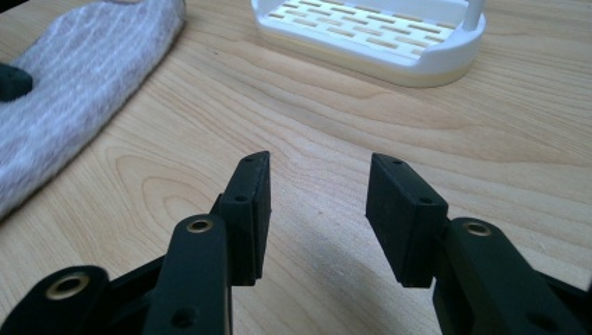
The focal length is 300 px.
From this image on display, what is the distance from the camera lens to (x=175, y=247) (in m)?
0.06

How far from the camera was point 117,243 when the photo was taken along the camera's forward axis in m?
0.15

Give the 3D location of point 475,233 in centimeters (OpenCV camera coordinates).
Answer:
(3.9, 1.4, 6.6)

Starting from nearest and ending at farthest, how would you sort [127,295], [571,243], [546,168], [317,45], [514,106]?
1. [127,295]
2. [571,243]
3. [546,168]
4. [514,106]
5. [317,45]

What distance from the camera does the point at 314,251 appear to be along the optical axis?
0.13 m

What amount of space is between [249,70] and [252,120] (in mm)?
54

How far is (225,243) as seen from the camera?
0.204 ft

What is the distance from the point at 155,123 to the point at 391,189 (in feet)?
0.55

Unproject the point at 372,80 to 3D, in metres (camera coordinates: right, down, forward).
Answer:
(0.049, -0.055, 0.193)

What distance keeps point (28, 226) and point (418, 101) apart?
0.23m

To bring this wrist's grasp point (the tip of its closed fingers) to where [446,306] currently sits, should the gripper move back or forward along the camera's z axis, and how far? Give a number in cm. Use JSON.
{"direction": "back", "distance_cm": 4.7}

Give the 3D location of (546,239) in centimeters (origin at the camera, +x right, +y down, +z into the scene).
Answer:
(9.9, 2.9, 11.9)

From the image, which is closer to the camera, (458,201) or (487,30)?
(458,201)

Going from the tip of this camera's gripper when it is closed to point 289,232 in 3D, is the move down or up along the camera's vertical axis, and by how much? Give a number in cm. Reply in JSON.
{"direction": "down", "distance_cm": 2.3}

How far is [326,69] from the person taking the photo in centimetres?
20.8

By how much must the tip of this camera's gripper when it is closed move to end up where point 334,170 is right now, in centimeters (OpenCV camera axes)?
(1.1, -0.5, 4.2)

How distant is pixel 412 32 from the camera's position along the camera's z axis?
0.20 m

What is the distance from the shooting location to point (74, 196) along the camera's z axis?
0.17 m

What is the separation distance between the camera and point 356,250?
12.8 cm

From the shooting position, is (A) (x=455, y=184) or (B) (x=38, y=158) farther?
(B) (x=38, y=158)

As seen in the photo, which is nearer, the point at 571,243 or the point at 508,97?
the point at 571,243

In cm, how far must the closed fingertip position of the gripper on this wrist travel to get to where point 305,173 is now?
4.4

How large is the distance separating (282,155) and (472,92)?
0.378ft

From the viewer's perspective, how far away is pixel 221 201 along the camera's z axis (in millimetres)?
72

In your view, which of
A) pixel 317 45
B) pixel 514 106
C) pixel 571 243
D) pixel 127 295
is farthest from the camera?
pixel 317 45

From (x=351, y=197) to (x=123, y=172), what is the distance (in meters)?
0.13

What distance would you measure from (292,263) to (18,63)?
29.1 cm
